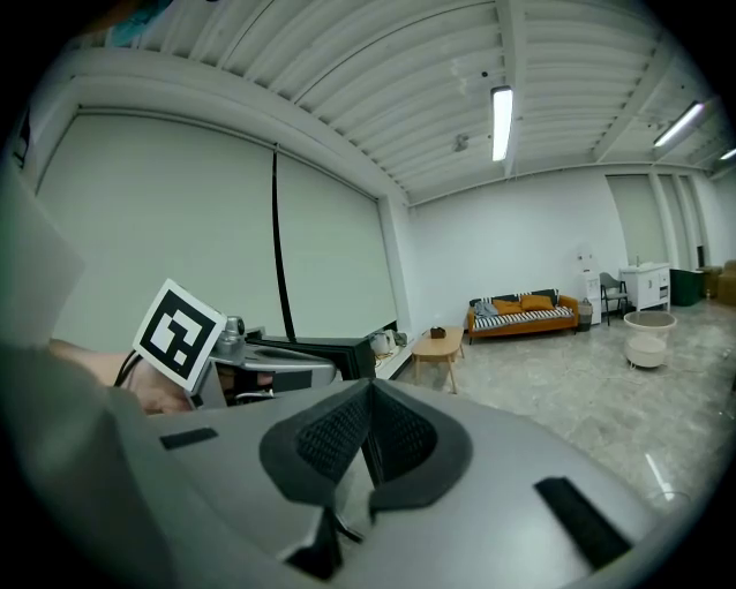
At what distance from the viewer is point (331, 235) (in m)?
1.776

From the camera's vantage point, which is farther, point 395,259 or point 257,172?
point 395,259

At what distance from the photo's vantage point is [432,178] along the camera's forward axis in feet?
8.896

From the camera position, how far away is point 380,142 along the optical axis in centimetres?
179.3

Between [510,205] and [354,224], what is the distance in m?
2.825

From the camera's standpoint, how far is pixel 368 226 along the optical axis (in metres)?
2.415

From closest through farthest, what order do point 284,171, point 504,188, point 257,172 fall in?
1. point 257,172
2. point 284,171
3. point 504,188

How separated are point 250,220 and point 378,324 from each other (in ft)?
5.967

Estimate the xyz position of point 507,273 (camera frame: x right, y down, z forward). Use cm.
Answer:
(248.4, -37.6, 260.9)

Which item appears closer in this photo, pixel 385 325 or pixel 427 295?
pixel 385 325

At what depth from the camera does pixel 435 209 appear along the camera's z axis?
3.189 m

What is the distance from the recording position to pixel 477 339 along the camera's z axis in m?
2.645

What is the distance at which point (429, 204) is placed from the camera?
10.621 ft

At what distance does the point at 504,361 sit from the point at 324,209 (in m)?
2.782

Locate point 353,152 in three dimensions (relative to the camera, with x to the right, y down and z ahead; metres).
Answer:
(-0.188, -1.776, 1.826)

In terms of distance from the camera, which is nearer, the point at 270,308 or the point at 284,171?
the point at 270,308

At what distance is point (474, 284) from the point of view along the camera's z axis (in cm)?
295.7

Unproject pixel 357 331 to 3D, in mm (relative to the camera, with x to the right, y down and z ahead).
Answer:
(-122, 411, 1905)

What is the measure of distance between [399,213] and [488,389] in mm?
2932

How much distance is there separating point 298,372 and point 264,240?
53.59 inches

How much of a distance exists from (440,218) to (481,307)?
1885mm

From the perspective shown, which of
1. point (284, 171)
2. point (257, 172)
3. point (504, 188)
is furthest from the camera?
point (504, 188)

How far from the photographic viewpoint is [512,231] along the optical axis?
8.037ft
